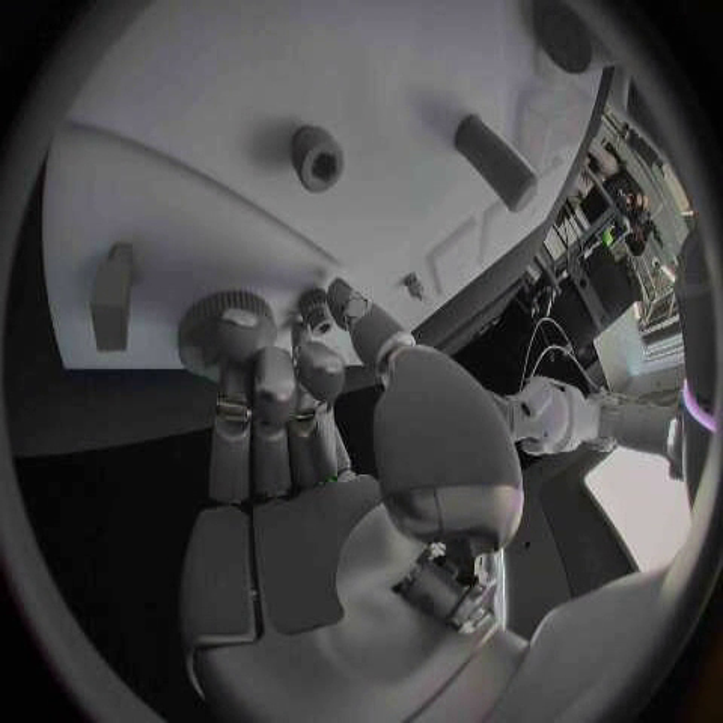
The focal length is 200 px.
Question: What is the true 3D distance from the point at (357,279) to the point at (309,277)? Tell me briefly.
Answer: Estimated: 4.0 cm.

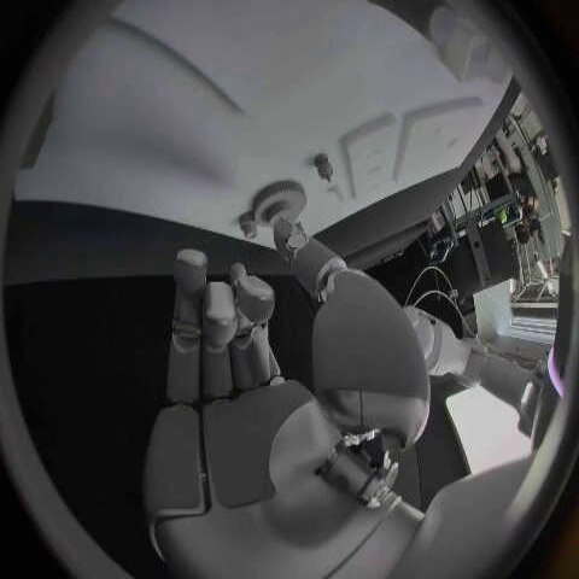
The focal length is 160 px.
Question: What is the true 3D distance from the point at (280,112) to the point at (253,210)? Tell me briefly.
Answer: Estimated: 9.8 cm.

